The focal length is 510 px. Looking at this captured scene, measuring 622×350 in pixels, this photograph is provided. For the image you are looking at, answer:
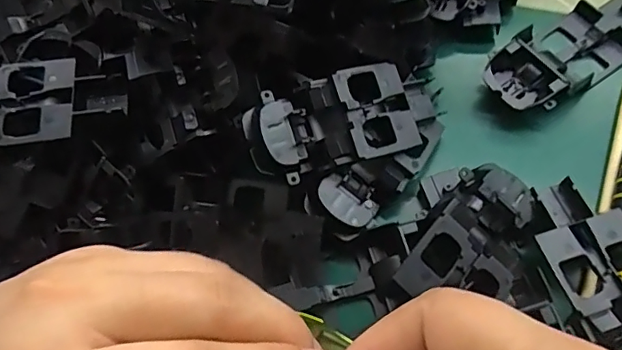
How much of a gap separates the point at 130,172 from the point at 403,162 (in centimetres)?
13.3

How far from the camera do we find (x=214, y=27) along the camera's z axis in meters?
0.226

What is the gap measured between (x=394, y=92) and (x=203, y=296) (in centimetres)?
14.9

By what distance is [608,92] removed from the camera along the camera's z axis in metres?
0.278

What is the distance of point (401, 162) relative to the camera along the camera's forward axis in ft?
0.824

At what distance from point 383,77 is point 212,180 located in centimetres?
9.8

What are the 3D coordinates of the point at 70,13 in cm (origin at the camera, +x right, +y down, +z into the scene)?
(-12.4, -8.3, 26.2)

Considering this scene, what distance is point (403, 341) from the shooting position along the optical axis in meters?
0.131

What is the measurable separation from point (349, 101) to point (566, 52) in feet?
0.449

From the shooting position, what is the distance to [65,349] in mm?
126

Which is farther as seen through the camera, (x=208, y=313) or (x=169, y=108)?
(x=169, y=108)

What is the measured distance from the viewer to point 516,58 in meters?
0.274

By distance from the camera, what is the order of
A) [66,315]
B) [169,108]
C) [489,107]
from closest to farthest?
1. [66,315]
2. [169,108]
3. [489,107]

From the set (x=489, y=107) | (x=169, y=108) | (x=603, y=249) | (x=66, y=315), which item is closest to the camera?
(x=66, y=315)

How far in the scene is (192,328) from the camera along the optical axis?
139 millimetres

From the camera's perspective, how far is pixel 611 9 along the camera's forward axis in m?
0.284

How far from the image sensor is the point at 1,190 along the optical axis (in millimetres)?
254

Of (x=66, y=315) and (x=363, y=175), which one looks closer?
(x=66, y=315)

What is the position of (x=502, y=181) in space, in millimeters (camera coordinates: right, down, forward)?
(88, 3, 234)

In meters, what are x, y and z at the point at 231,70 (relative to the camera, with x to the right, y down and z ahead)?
(-0.037, -0.049, 0.238)

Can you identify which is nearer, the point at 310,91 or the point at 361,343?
the point at 361,343

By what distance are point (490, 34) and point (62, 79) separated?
23.1 centimetres

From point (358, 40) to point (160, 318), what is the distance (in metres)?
0.163
